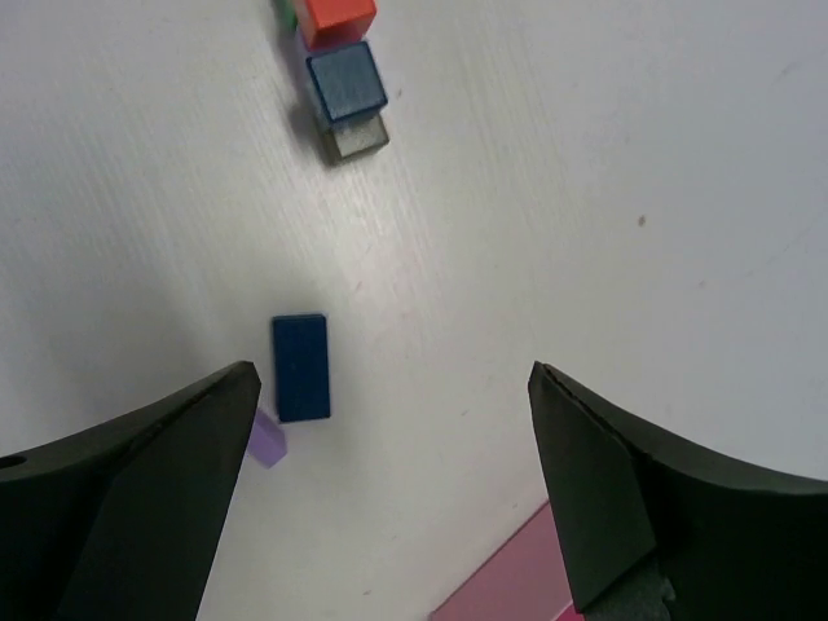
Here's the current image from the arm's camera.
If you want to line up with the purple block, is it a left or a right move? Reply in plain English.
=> That's left.
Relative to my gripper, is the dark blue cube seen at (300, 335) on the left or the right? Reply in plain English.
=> From what I can see, left.
